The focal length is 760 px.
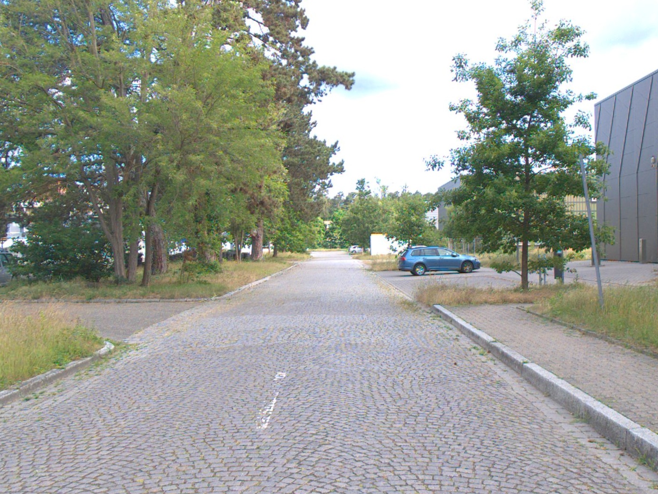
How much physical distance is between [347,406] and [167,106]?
15119 millimetres

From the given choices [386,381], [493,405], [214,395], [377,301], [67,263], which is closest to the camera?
[493,405]

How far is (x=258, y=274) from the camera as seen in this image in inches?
1584

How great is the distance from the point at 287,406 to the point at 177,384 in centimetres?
208

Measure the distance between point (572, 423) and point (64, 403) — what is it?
210 inches

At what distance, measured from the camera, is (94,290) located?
25.0 metres

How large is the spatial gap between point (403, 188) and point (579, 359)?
4360 cm

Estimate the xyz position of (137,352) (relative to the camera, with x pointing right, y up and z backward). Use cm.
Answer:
(-306, -160, -1228)

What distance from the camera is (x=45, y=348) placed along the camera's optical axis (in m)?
10.4

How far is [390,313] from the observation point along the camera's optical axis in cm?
1752

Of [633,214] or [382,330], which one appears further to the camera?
[633,214]

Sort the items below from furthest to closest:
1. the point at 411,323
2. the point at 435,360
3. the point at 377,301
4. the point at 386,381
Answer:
the point at 377,301 > the point at 411,323 > the point at 435,360 > the point at 386,381

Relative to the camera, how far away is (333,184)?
6750 cm

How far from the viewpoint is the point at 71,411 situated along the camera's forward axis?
7795 mm

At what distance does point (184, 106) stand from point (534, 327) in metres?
12.3

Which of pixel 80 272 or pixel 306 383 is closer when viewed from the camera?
pixel 306 383

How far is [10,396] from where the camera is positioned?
28.2ft

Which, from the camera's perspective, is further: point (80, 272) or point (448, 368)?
point (80, 272)

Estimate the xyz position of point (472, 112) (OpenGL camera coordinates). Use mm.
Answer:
(4184, 3726, -22015)

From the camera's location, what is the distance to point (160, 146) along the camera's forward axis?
24956 millimetres

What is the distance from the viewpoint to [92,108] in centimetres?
2648

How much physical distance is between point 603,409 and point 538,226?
13.5 meters

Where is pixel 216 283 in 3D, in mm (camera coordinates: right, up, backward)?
(-4489, -1402, -30617)
